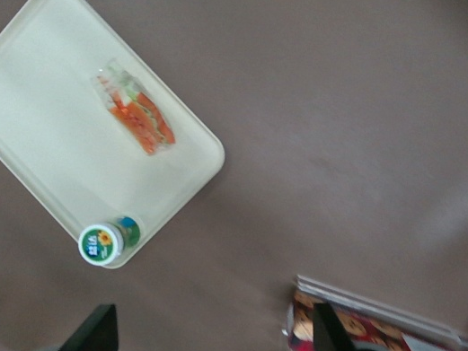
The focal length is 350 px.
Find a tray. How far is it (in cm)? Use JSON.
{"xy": [26, 108], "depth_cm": 53.1}
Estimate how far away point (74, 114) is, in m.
0.523
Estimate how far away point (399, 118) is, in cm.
47.4
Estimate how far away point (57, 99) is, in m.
0.524
